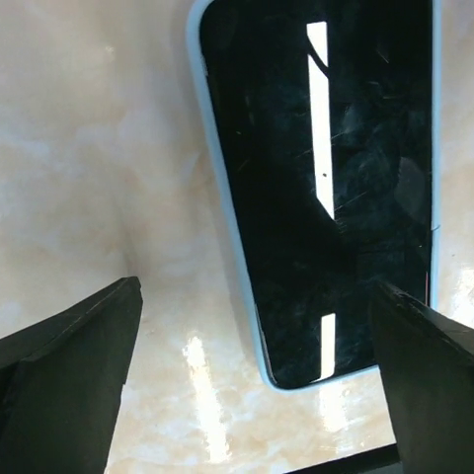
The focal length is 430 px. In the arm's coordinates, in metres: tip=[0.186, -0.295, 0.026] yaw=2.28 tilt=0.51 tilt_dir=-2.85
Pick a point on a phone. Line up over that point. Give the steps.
Phone: pixel (312, 68)
Spot straight below the gripper: (248, 287)
Gap right in the image ≈ 0.019 m
Gap up in the image ≈ 0.073 m
Image right, in the arm's axes = (cos(yaw), sin(yaw)) = (cos(2.28), sin(2.28)) = (-0.651, 0.759)
Image up, in the arm's axes = (-sin(yaw), cos(yaw)) = (-0.759, -0.651)
Move = gap right × image right + gap up × image up = 0.019 × (-0.651, 0.759) + 0.073 × (-0.759, -0.651) = (-0.068, -0.033) m
Target = tip + move = (0.186, -0.295) + (-0.068, -0.033) = (0.118, -0.328) m
Distance to move = √((-0.068)² + (-0.033)²) = 0.076 m
Lined up already (within 0.02 m)? 0.076 ≥ 0.02, so no
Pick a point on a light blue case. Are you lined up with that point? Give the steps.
Light blue case: pixel (434, 262)
Spot straight below the gripper: (248, 287)
Gap right in the image ≈ 0.074 m
Gap up in the image ≈ 0.002 m
Image right, in the arm's axes = (cos(yaw), sin(yaw)) = (cos(2.28), sin(2.28)) = (-0.651, 0.759)
Image up, in the arm's axes = (-sin(yaw), cos(yaw)) = (-0.759, -0.651)
Move = gap right × image right + gap up × image up = 0.074 × (-0.651, 0.759) + 0.002 × (-0.759, -0.651) = (-0.050, 0.055) m
Target = tip + move = (0.186, -0.295) + (-0.050, 0.055) = (0.136, -0.240) m
Distance to move = √((-0.050)² + 0.055²) = 0.074 m
Lined up (within 0.02 m)? 0.074 ≥ 0.02, so no
